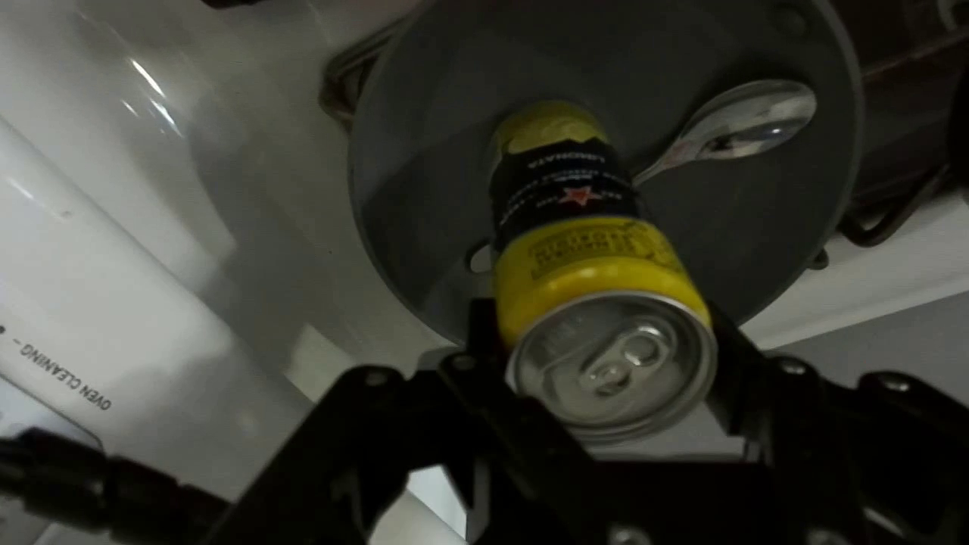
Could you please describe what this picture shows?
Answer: A black gripper holds a yellow and dark-coloured drink can over a round dark grey surface on a stove, with a metal spoon lying on that surface.
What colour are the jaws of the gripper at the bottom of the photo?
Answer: Black
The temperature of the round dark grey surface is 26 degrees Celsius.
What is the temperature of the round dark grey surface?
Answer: The temperature of the round dark grey surface is 26 degrees Celsius.
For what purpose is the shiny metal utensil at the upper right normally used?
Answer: Eating or stirring food
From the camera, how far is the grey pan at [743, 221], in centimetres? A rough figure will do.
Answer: 27
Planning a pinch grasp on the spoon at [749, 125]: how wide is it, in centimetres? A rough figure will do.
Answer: 3
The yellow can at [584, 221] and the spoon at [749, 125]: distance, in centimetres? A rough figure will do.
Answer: 13
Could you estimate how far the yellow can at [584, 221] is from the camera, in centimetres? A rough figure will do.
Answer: 15
